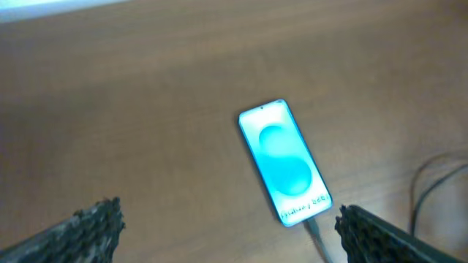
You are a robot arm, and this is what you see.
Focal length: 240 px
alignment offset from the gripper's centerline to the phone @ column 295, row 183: 79 millimeters to the right, 124 millimeters down.
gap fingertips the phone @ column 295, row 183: 230 millimeters.
